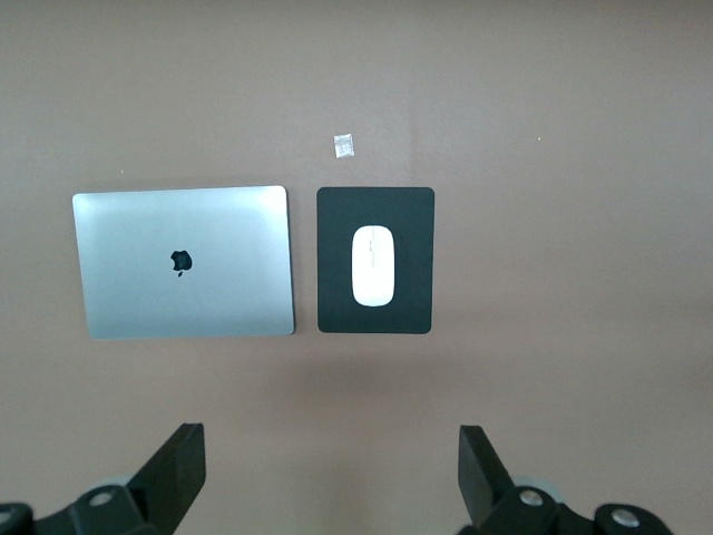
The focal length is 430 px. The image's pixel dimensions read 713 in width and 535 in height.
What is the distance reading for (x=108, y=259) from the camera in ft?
2.016

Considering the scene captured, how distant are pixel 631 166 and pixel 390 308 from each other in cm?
38.2

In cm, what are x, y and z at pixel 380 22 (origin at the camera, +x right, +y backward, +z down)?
(2.7, -56.9, -33.1)

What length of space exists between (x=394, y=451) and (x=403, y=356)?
0.498ft

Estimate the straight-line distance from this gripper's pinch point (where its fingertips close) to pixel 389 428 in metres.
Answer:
0.516

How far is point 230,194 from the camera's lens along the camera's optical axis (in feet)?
1.957

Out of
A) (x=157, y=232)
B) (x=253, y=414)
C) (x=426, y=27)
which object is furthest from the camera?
(x=253, y=414)

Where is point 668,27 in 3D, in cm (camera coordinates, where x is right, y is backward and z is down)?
(40.2, -55.8, -31.9)

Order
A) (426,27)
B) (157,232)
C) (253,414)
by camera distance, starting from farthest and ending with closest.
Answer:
(253,414) > (157,232) > (426,27)

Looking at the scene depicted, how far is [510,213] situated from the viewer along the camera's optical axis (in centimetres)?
59.8

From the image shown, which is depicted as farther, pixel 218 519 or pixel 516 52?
pixel 218 519

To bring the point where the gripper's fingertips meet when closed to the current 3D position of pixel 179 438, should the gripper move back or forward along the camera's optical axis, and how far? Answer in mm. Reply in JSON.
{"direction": "back", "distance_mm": 27}

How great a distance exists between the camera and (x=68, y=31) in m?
0.583

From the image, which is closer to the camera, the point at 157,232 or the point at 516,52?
the point at 516,52

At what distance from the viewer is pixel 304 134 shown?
23.30 inches

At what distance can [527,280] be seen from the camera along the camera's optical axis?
0.610m

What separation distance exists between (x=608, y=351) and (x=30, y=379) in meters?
0.866

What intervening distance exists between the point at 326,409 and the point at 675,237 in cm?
55.3

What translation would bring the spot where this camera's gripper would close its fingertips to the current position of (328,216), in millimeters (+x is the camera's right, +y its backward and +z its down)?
(-34, -441, -140)

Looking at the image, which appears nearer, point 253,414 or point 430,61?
point 430,61

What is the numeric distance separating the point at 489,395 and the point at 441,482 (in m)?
0.156

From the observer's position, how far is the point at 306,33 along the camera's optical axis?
0.574 meters

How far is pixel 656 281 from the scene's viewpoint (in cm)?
60.5

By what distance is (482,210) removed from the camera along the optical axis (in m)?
0.599

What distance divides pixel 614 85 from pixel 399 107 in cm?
28.7

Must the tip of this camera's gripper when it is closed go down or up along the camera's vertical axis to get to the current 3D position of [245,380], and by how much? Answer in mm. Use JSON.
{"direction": "down", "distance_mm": 99}

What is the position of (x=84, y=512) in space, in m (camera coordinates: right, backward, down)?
(-0.065, -0.101, 0.057)
